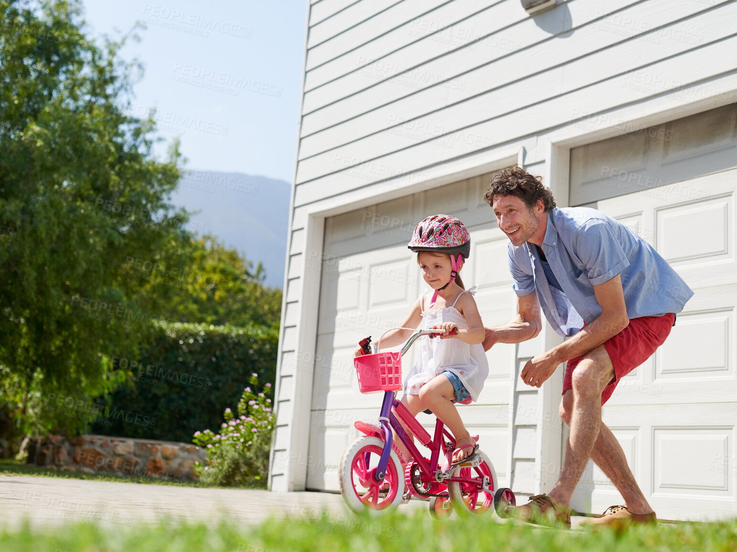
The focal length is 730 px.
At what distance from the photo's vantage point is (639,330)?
9.76 ft

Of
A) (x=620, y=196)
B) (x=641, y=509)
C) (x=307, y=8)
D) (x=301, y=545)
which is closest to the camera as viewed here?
(x=301, y=545)

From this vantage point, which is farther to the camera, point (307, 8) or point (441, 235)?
point (307, 8)

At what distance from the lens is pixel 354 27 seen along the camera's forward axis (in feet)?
21.5

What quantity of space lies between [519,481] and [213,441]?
4250 millimetres

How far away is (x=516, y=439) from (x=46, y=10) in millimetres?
9083

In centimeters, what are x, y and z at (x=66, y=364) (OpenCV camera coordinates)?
(-374, 110, 898)

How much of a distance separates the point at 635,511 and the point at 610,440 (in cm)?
28

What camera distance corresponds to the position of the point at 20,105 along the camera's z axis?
9.24m

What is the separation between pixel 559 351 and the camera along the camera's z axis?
2.94 m

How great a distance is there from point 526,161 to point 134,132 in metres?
8.10

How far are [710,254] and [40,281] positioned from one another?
7.14 meters

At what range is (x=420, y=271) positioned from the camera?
5.61 metres

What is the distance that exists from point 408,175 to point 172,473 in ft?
22.4

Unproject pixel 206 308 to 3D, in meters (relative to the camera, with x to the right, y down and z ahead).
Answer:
(-6.64, 1.33, 29.62)

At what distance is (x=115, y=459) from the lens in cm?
1047

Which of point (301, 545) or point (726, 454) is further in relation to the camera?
point (726, 454)

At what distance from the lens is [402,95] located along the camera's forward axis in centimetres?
590

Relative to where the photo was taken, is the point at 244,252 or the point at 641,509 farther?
the point at 244,252

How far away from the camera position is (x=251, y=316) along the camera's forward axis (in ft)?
102

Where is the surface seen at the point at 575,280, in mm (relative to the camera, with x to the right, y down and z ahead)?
(871, 20, 3054)

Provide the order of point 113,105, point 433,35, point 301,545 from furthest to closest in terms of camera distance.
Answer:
point 113,105
point 433,35
point 301,545

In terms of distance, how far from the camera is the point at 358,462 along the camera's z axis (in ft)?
10.6
